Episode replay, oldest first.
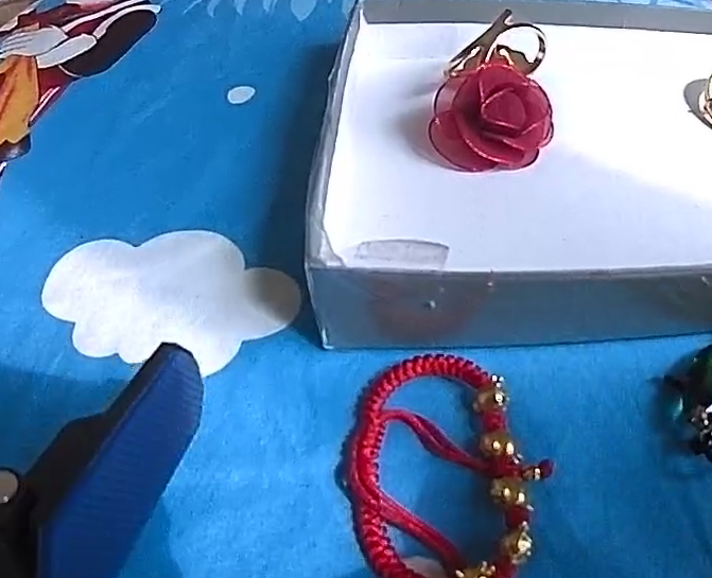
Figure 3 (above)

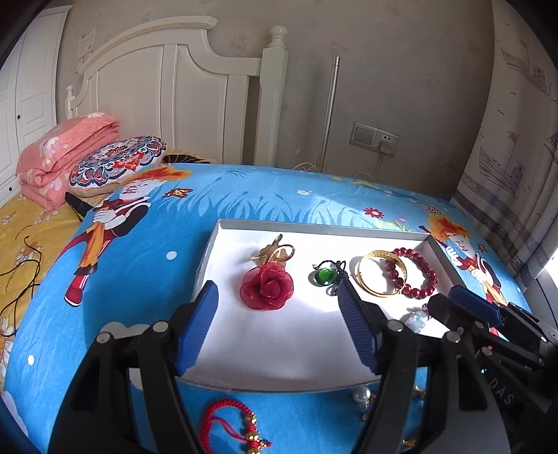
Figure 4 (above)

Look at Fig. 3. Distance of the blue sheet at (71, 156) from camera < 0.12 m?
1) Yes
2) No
2) No
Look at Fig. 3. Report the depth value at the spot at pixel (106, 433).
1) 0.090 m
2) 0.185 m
1) 0.090 m
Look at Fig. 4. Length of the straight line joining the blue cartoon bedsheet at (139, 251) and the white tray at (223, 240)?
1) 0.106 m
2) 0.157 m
1) 0.106 m
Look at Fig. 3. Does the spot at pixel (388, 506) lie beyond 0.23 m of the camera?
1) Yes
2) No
2) No
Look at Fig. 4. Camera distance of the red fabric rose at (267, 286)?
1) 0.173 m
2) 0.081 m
1) 0.173 m
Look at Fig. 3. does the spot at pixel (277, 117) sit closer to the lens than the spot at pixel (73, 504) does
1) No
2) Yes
1) No
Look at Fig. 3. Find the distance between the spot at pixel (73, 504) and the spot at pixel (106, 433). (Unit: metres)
0.015 m.
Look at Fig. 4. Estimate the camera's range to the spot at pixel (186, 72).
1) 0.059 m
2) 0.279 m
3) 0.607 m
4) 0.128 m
3) 0.607 m
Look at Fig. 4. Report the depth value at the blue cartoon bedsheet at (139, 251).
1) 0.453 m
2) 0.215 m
2) 0.215 m
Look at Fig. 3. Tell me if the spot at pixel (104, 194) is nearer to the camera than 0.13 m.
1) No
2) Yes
1) No
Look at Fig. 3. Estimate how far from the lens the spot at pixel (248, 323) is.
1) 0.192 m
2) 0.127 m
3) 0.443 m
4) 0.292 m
1) 0.192 m
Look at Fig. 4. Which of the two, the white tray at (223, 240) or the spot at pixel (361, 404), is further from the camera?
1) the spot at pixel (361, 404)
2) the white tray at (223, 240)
2) the white tray at (223, 240)
